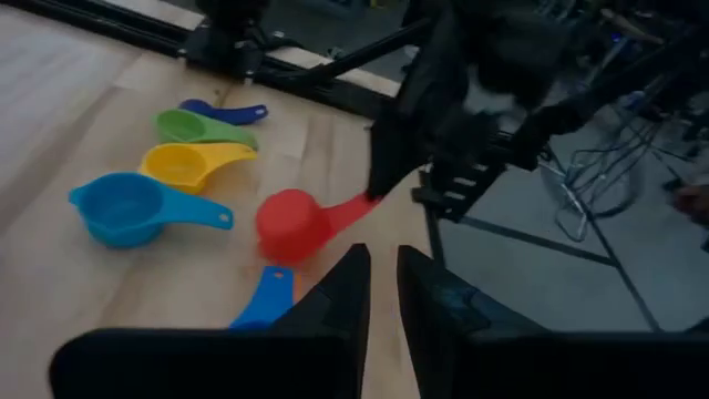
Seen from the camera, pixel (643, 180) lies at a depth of 323.0 cm.
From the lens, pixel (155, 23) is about 59.3 cm away.
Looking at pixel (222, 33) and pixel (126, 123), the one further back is pixel (222, 33).
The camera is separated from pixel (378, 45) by 56.8 cm.
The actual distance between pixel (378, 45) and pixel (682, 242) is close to 325.5 cm.
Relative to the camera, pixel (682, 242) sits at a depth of 267.4 cm.
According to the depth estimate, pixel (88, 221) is 30.6 cm from the camera.
